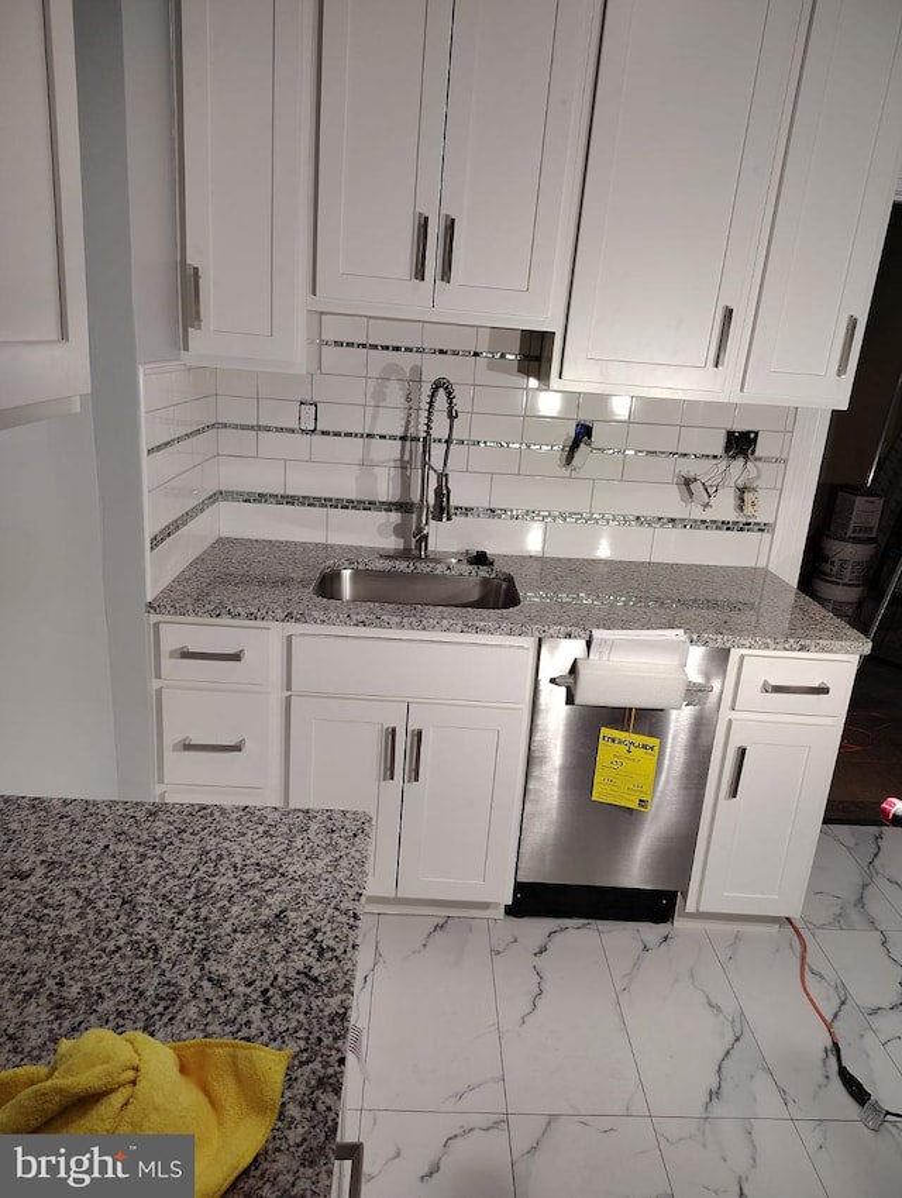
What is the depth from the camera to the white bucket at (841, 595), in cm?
462.1
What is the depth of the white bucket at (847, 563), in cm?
454.3
